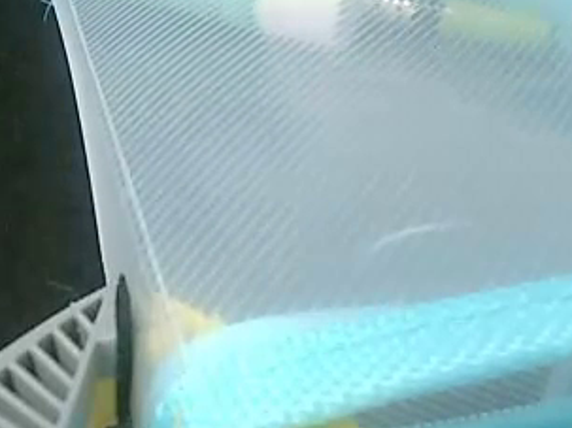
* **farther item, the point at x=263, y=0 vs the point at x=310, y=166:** The point at x=263, y=0
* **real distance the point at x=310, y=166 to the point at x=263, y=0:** 68 mm
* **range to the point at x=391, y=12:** 246 mm
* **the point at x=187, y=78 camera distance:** 224 mm
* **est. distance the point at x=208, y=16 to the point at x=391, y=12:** 52 mm
